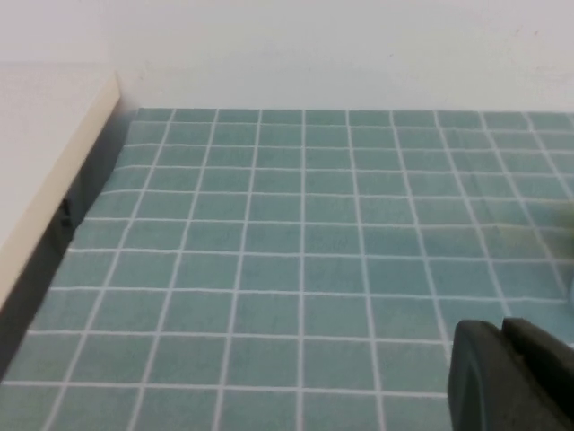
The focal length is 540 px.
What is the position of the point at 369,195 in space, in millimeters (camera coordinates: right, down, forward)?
(73, -24, 490)

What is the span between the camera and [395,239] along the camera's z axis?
44.2cm

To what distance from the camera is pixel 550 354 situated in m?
0.10

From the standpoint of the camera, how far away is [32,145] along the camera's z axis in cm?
47.7

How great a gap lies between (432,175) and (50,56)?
429 mm

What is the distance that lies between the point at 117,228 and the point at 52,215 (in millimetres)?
51

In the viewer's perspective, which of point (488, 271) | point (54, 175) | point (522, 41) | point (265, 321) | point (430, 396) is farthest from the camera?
point (522, 41)

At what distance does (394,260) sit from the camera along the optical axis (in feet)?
1.38

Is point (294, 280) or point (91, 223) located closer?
point (294, 280)

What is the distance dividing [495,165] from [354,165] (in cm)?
13.5

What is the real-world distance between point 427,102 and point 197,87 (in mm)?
262

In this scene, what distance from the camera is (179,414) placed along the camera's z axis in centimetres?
31.6

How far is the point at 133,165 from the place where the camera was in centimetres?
52.6

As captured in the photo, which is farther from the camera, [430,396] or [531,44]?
[531,44]

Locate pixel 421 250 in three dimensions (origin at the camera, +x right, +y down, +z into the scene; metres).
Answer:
(0.105, 0.022, 0.431)

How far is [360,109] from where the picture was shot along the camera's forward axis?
62.8 centimetres

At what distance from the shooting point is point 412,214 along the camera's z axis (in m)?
0.47

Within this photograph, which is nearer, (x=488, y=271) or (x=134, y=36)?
(x=488, y=271)

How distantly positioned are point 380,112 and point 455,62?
94 millimetres

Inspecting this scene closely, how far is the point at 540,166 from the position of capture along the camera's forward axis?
529 mm

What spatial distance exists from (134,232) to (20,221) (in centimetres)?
8.4

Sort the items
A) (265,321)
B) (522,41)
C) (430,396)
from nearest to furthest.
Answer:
(430,396) → (265,321) → (522,41)

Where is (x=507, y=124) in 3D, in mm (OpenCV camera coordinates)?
(237, -106, 596)
